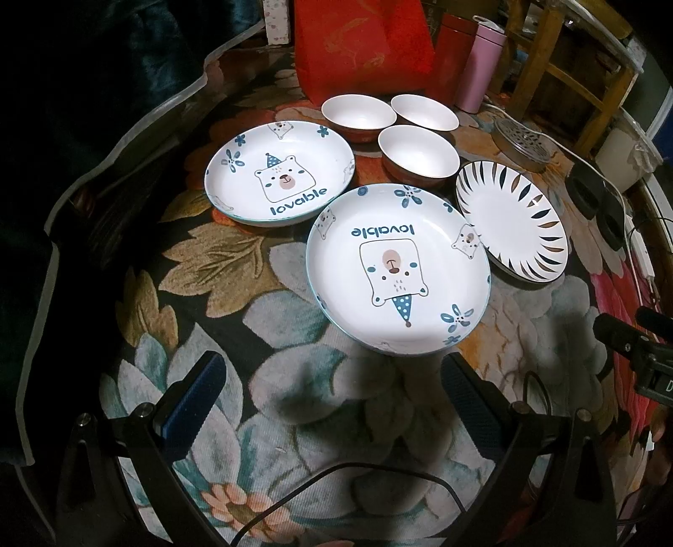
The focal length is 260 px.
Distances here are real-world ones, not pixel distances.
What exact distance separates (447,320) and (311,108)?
415 mm

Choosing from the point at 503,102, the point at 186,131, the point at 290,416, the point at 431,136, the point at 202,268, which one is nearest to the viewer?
the point at 290,416

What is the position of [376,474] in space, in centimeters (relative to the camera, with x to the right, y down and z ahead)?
(3.7, 17.8, 18.8)

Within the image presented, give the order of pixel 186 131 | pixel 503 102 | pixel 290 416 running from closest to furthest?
pixel 290 416
pixel 186 131
pixel 503 102

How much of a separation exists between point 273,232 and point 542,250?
0.366 meters

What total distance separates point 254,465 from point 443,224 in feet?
1.047

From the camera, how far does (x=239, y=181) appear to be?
0.303 meters

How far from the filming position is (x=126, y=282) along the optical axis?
25.3 centimetres

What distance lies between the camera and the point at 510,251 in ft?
0.915

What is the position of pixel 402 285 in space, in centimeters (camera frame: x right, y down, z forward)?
(6.7, 0.5, 25.4)

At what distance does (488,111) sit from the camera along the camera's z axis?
44.3cm

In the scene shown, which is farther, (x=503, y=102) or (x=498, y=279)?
(x=503, y=102)

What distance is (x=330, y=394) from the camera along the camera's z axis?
0.219 meters

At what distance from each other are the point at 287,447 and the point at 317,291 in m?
0.146

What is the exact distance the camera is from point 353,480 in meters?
0.185

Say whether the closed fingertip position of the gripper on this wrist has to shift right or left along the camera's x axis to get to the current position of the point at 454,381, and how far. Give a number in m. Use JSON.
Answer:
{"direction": "right", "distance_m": 0.049}

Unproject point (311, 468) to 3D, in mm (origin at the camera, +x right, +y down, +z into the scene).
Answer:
(-22, 170, 189)

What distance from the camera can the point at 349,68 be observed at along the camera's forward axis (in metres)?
0.329

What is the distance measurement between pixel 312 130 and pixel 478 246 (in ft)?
0.860

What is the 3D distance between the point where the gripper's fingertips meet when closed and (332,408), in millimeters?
116

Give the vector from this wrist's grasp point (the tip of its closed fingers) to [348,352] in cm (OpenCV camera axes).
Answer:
(1.2, 3.2, 10.5)

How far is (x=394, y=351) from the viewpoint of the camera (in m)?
0.202

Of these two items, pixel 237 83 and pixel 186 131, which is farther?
pixel 237 83

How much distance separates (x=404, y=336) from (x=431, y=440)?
0.356 ft

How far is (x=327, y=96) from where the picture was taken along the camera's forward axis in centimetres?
38.2

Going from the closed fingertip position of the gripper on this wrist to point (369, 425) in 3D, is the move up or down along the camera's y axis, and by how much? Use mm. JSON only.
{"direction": "down", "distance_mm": 96}

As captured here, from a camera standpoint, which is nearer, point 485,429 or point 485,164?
point 485,429
